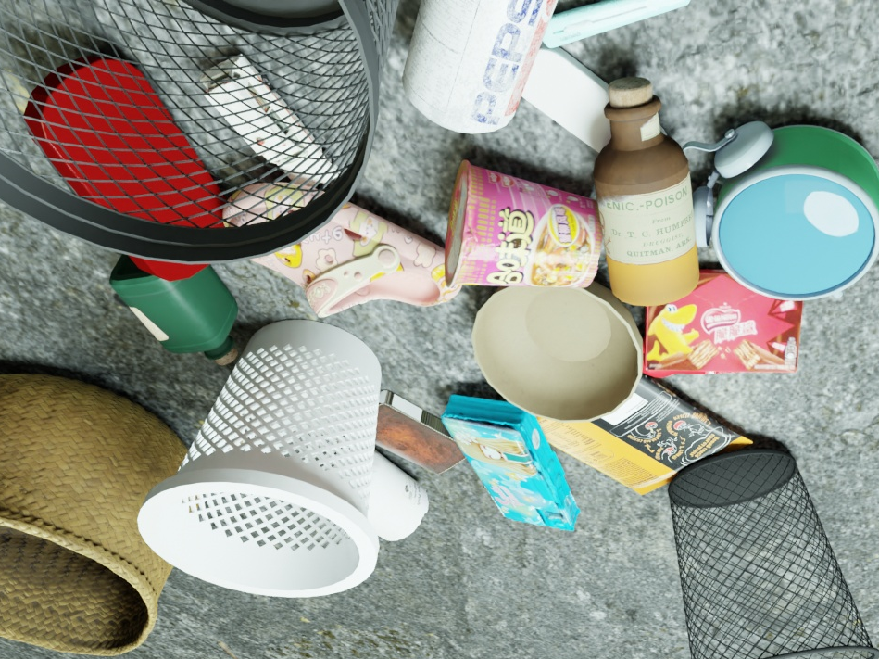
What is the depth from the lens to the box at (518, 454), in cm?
91.1
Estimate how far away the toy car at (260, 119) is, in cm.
62.1
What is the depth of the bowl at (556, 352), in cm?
75.3
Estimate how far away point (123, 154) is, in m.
0.61
